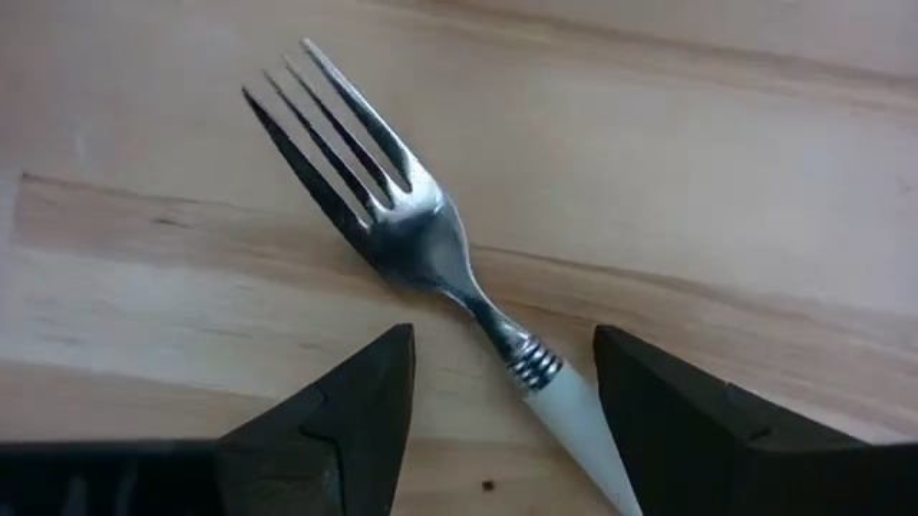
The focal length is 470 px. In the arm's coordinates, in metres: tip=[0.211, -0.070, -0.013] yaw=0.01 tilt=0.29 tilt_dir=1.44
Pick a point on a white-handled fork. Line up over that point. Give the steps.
White-handled fork: pixel (432, 250)
Going straight down, the gripper lands at: (506, 343)
Error right in the picture ≈ -0.017 m
Error up in the picture ≈ 0.022 m
Picture right, in the arm's axes = (cos(yaw), sin(yaw)) = (cos(0.01), sin(0.01)) = (1.000, 0.010)
Picture up, in the arm's axes = (-sin(yaw), cos(yaw)) = (-0.010, 1.000)
Move = error right × picture right + error up × picture up = -0.017 × (1.000, 0.010) + 0.022 × (-0.010, 1.000) = (-0.017, 0.022) m
Goal = tip + move = (0.211, -0.070) + (-0.017, 0.022) = (0.194, -0.048) m
Length of the move = √((-0.017)² + 0.022²) = 0.028 m
Lined up before moving (within 0.02 m)? 0.028 ≥ 0.02, so no
